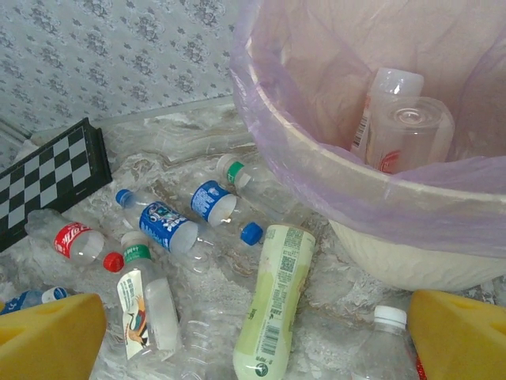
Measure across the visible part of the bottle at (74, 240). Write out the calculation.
Physical size: about 5.8 cm
Opposite edges: (66, 257), (83, 225)
Size in pixels = sqrt((83 - 66)^2 + (257 - 225)^2) = 36 px
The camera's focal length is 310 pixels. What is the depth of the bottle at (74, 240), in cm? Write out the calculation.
Distance from the camera = focal length * physical size / size in pixels = 310 * 5.8 / 36 = 49.9 cm
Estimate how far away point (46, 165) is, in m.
0.661
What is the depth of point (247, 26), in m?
0.212
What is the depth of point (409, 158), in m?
0.257
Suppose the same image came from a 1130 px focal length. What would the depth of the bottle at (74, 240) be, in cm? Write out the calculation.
Distance from the camera = focal length * physical size / size in pixels = 1130 * 5.8 / 36 = 182.1 cm
